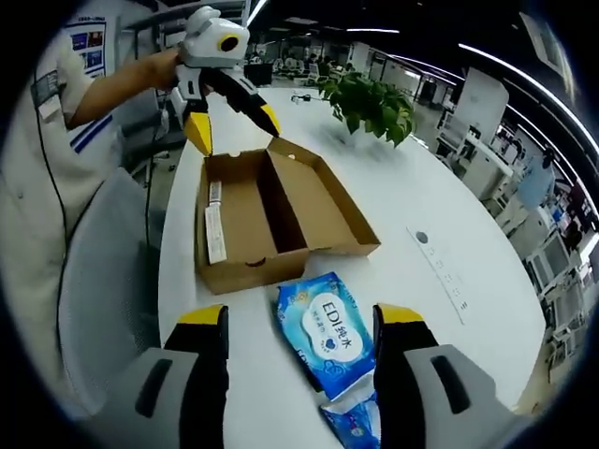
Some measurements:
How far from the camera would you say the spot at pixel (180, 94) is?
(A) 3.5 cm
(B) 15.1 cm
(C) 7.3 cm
B
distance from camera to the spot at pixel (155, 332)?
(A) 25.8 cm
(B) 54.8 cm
A
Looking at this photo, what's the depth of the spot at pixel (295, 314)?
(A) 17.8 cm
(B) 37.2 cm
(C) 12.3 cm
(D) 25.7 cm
D
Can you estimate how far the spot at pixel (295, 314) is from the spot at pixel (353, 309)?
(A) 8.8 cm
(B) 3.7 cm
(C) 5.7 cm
A
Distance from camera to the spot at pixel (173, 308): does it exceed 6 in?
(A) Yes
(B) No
A
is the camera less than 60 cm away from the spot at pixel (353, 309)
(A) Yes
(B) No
A
